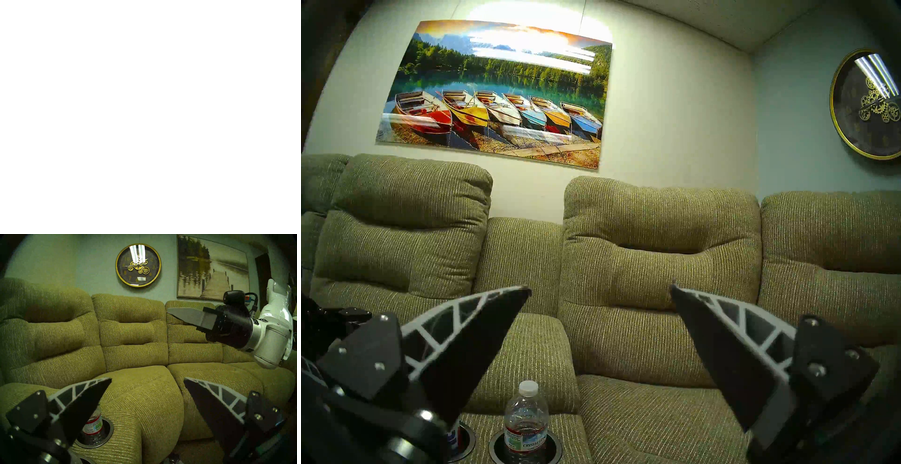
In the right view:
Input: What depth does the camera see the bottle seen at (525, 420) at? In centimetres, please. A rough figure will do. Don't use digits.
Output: twenty-six centimetres
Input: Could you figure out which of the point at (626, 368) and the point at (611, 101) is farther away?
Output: the point at (611, 101)
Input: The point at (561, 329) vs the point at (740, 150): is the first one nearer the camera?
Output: yes
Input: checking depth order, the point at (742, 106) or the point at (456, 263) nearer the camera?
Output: the point at (456, 263)
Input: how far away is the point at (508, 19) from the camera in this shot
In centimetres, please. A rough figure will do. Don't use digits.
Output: one hundred nine centimetres
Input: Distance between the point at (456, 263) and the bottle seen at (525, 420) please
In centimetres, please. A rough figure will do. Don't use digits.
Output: fifty-five centimetres
